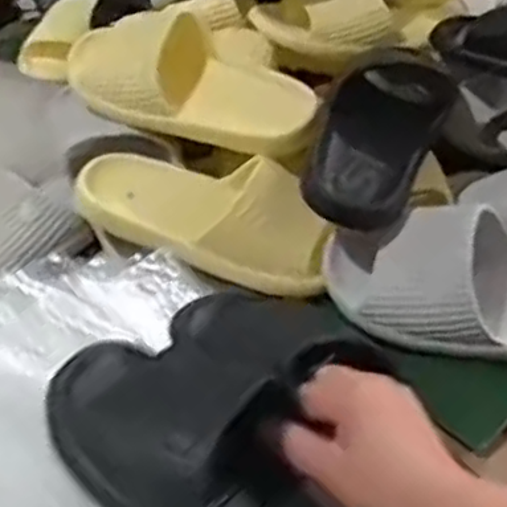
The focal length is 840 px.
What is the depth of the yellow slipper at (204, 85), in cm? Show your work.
Edge pixels: (70, 49), (317, 111)
Physical span across the line of sight ≈ 23.3 cm
Span in the image = √((317 − 70)² + (111 − 49)²) = 255 px
Distance from the camera = focal length × physical span ÷ span in the image = 840 × 23.3 ÷ 255 = 76.8 cm
